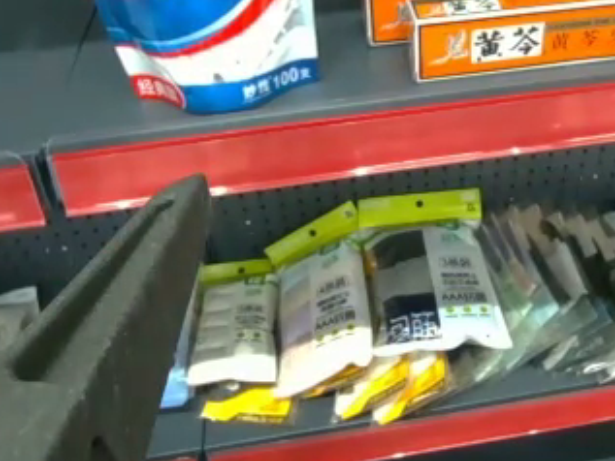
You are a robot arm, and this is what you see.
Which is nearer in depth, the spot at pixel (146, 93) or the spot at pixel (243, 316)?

the spot at pixel (146, 93)

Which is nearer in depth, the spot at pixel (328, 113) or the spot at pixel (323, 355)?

the spot at pixel (328, 113)

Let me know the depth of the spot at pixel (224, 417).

74.3 cm

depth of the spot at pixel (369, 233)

79.5 cm

